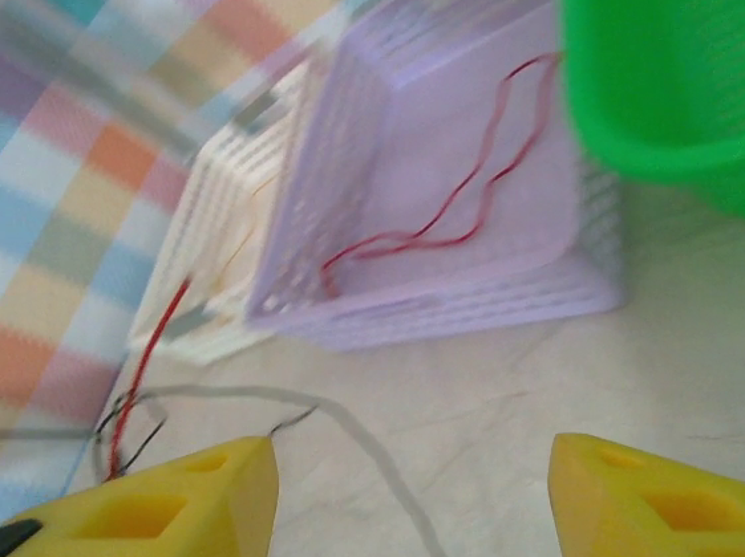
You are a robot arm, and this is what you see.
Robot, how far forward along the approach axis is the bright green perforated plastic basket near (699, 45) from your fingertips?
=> Approx. 283 millimeters
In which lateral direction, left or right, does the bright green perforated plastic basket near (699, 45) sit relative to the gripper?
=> Right
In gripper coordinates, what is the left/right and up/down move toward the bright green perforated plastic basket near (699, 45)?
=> 182 millimeters right / 53 millimeters up
